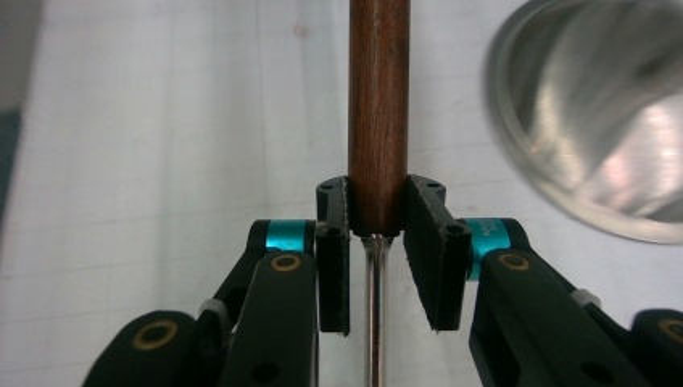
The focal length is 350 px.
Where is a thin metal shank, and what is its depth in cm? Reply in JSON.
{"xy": [376, 244], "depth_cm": 8.7}
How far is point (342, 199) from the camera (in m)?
0.084
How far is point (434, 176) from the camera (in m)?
0.163
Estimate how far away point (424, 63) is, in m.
0.181
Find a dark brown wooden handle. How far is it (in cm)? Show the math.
Pixel: (380, 16)
Opposite edges: (350, 116), (407, 117)
Size in the image = sqrt((407 - 350)^2 + (117 - 116)^2) = 57 px
Physical size ≈ 1.5 cm
Distance = focal length * physical size / size in the image = 350 * 1.5 / 57 = 9.2 cm
